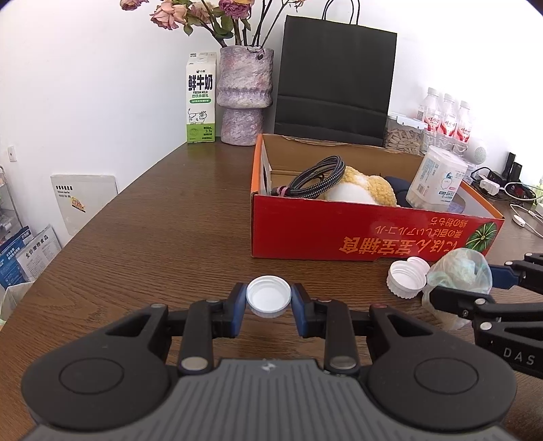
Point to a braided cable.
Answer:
(319, 179)

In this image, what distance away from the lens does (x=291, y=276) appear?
0.768ft

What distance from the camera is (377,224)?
0.225 metres

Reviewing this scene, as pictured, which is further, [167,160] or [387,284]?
[167,160]

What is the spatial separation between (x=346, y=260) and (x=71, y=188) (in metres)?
1.094

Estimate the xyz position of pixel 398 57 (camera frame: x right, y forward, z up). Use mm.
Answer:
(342, 497, 451)

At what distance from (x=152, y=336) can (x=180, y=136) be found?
0.727 metres

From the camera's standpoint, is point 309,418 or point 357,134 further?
point 357,134

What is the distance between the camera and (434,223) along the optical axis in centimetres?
22.4

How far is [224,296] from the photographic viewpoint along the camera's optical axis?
209 mm

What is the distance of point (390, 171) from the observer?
429mm

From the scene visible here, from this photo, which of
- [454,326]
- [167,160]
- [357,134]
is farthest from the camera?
[357,134]

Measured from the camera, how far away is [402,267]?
23.1 cm

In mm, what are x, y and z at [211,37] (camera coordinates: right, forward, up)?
(-156, 524, 507)

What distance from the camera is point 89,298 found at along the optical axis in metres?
0.186

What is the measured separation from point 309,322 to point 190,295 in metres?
0.140

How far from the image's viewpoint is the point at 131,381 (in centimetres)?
4.6

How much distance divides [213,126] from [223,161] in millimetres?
157

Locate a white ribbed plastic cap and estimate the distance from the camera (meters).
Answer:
[268,298], 0.136 meters
